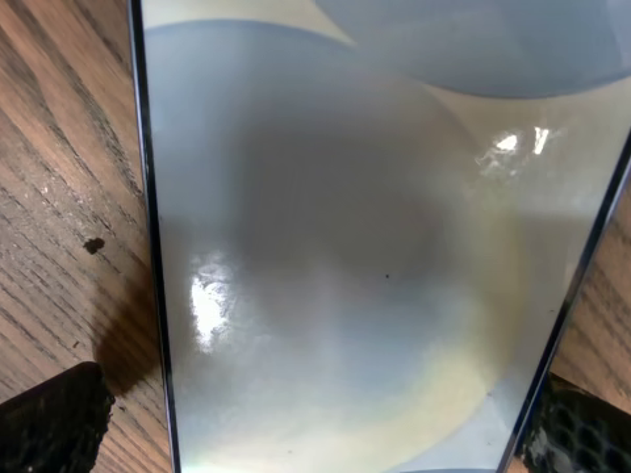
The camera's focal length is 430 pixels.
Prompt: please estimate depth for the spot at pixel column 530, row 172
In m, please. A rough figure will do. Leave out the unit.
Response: 0.07

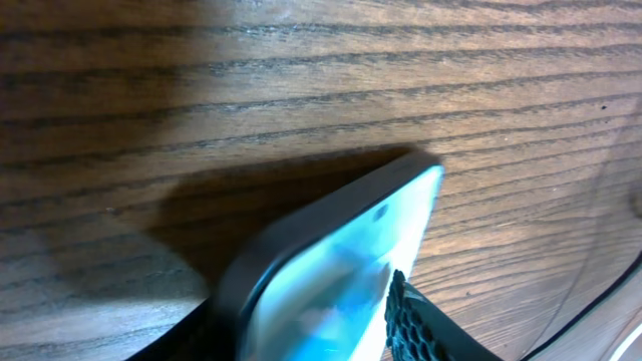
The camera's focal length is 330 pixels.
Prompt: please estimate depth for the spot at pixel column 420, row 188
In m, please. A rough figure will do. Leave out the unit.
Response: 0.10

